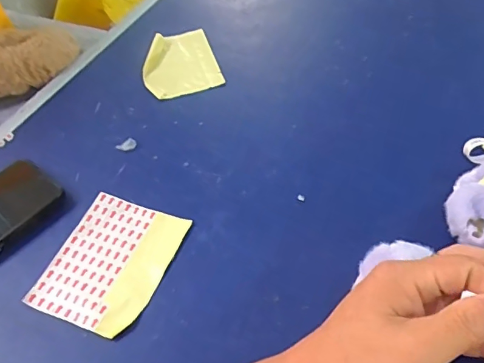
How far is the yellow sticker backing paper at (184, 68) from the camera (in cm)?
58.4
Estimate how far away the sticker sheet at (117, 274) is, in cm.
41.2
